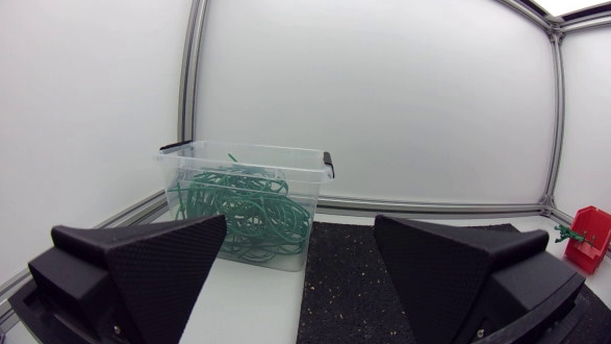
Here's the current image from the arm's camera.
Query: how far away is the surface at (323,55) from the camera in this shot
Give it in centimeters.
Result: 56.4 cm.
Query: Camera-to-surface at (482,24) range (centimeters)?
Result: 48.6 cm.
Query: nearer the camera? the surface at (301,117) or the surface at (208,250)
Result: The surface at (208,250).
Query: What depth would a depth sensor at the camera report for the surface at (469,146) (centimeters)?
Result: 58.9 cm.
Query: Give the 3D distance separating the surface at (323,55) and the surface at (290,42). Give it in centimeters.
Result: 9.5 cm.
